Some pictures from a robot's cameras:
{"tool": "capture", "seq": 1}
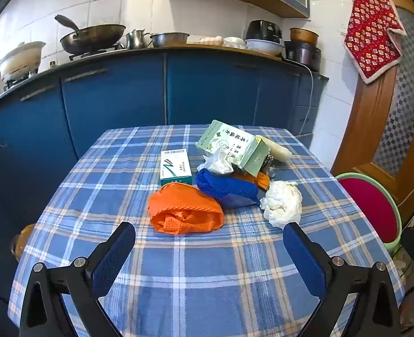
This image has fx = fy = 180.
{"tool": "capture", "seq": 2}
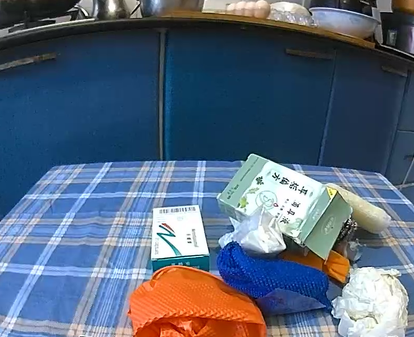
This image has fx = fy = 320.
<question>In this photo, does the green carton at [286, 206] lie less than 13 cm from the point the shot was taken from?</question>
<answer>Nope</answer>
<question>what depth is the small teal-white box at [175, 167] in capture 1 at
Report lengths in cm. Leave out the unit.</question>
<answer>28.3</answer>
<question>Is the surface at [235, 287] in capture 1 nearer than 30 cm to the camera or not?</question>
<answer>Yep</answer>
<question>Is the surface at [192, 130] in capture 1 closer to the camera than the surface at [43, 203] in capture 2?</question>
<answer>Nope</answer>
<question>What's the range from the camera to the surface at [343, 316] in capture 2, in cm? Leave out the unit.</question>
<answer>18.7</answer>
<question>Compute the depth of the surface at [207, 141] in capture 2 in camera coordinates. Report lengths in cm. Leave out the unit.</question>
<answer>73.6</answer>
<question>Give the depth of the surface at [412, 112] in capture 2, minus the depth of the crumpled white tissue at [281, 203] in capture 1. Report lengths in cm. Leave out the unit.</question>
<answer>82.9</answer>
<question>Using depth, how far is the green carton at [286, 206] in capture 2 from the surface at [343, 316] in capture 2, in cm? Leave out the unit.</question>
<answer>9.9</answer>
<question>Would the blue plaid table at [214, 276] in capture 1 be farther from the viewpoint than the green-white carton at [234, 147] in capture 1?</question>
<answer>Nope</answer>
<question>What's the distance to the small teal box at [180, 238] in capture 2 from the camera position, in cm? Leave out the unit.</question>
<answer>28.2</answer>
